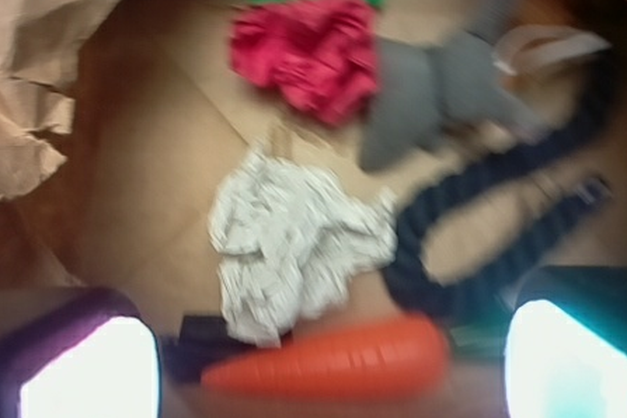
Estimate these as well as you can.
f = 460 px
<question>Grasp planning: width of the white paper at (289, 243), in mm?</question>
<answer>roughly 62 millimeters</answer>
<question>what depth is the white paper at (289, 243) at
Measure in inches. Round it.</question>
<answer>roughly 7 inches</answer>
